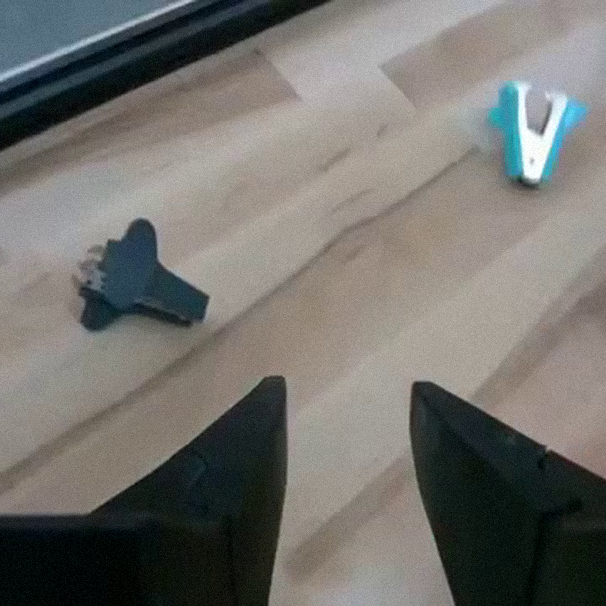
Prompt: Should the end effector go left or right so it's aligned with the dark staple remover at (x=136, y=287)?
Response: left

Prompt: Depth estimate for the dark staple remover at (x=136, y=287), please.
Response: around 20.6 cm

